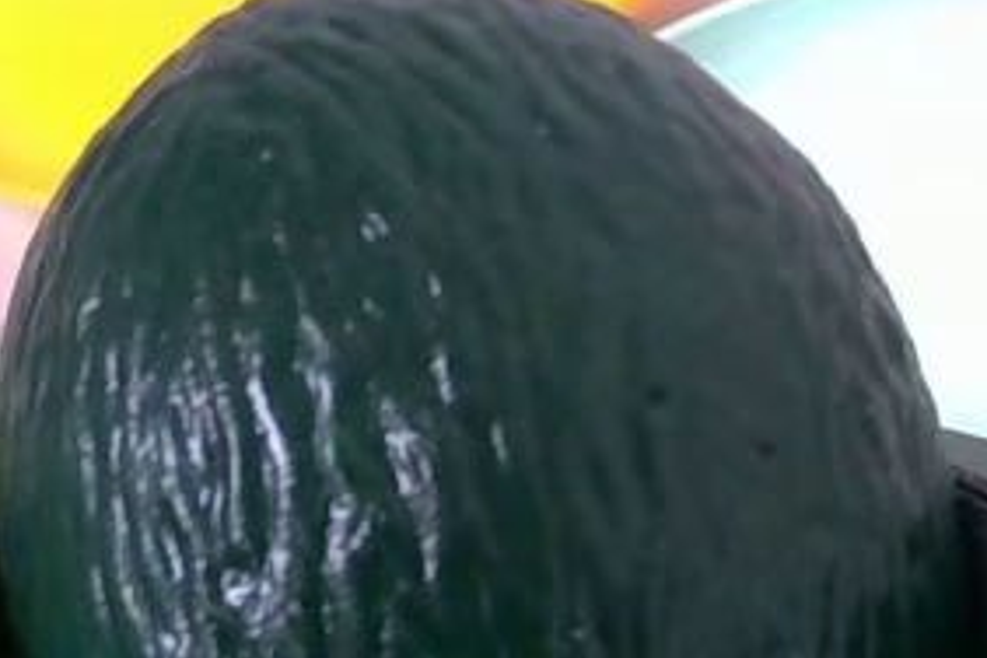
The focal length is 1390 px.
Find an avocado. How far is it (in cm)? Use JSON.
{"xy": [474, 484], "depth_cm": 6.2}
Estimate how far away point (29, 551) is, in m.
0.072
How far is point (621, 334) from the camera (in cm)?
6.6
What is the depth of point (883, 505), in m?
0.070
